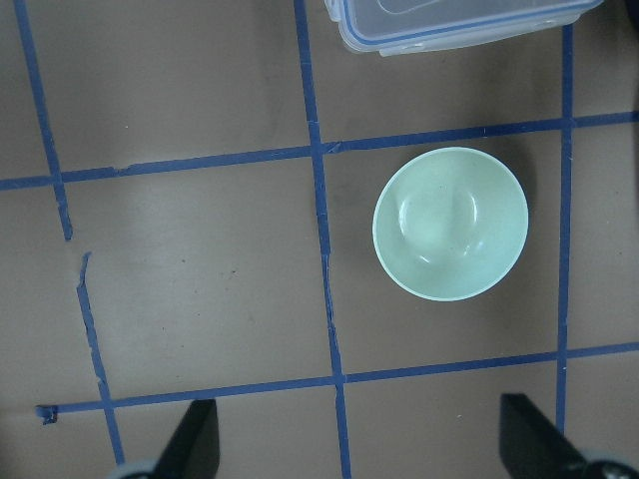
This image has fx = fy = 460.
Operator: fingers -> the green bowl seen at [451, 212]: lateral, vertical, depth? Answer in a sentence.
Robot: For the jaws to reach the green bowl seen at [451, 212], they need to travel 11.3 cm right, 5.2 cm up and 29.6 cm forward.
